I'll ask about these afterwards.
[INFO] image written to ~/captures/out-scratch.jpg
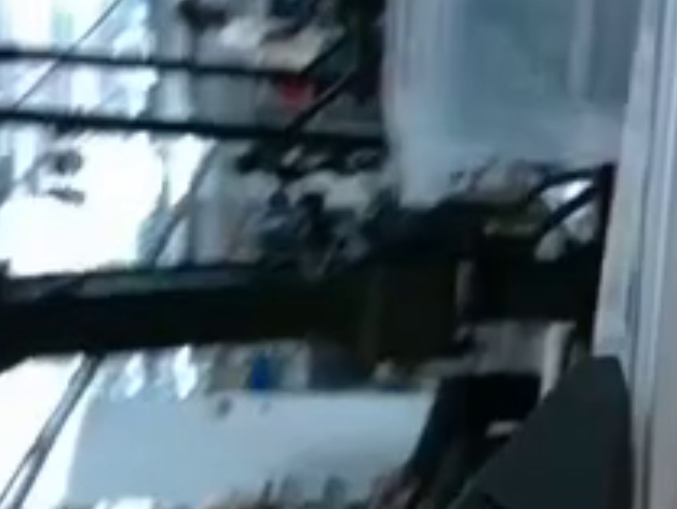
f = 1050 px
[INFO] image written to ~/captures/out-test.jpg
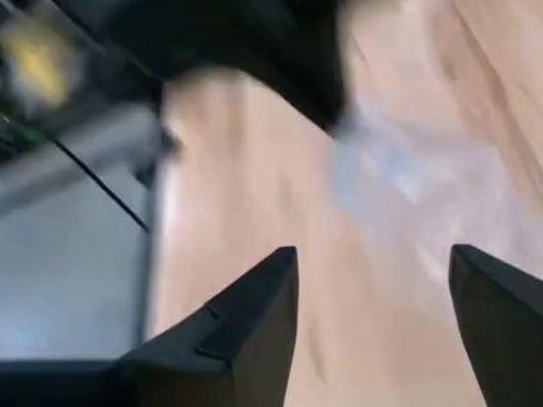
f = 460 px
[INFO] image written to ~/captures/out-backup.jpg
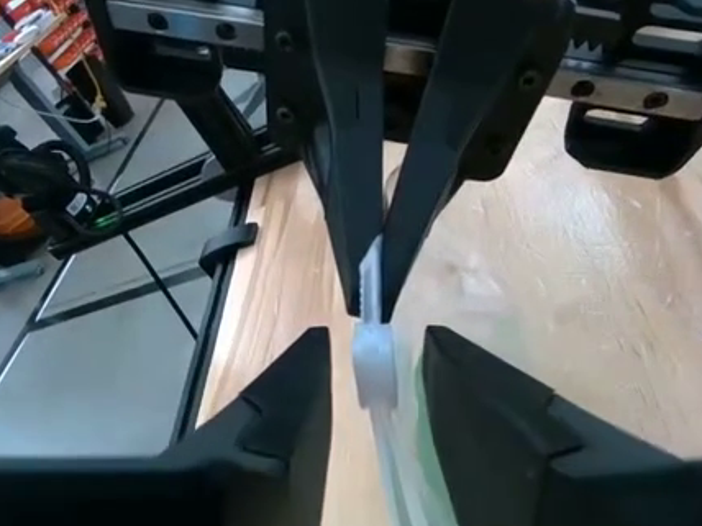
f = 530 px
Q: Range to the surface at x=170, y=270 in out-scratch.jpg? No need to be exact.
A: 60 cm
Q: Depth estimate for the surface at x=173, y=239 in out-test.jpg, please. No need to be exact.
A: 41 cm
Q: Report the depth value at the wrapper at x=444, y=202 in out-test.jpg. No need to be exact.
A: 30 cm
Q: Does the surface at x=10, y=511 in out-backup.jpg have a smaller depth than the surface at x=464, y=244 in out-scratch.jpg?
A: yes
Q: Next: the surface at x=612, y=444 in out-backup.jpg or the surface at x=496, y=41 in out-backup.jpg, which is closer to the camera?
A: the surface at x=612, y=444 in out-backup.jpg
